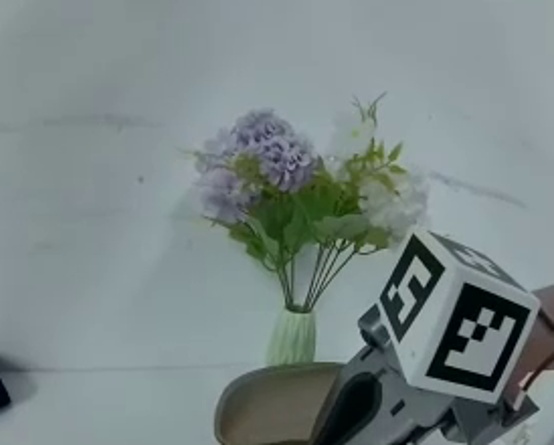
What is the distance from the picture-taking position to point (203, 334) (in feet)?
1.280

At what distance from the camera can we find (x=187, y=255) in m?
0.373

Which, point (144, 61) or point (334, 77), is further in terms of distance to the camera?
point (334, 77)

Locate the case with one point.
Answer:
(263, 401)

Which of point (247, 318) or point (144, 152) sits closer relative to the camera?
point (144, 152)

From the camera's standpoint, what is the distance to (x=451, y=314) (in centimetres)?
12.6

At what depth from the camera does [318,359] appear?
1.465ft

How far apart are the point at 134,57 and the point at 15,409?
42.7 centimetres

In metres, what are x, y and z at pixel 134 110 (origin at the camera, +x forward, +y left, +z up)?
(0.340, 0.159, 0.133)

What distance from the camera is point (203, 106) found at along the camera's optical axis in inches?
14.15

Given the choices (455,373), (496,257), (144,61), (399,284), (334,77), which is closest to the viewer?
(455,373)

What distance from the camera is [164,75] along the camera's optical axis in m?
0.345

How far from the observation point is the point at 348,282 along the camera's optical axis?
1.427ft

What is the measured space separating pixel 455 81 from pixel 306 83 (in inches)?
9.86

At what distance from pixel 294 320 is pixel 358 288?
171 mm

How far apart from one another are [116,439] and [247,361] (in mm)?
216

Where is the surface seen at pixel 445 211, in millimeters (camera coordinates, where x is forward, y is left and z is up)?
(466, -271, 28)

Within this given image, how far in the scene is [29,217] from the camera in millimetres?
316
